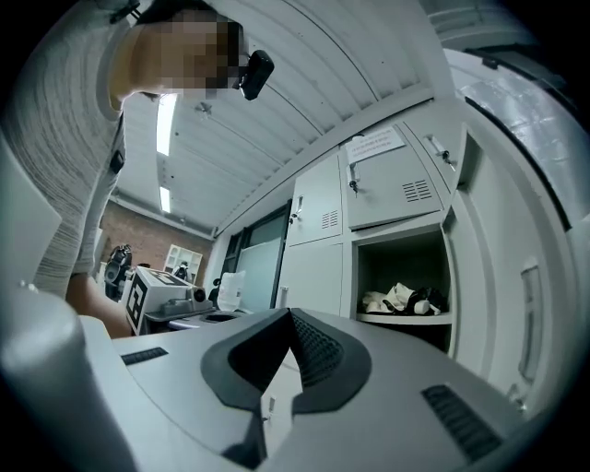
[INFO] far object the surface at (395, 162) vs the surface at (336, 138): The surface at (336, 138).
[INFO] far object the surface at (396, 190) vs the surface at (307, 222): The surface at (307, 222).
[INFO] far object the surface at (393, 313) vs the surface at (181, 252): The surface at (181, 252).
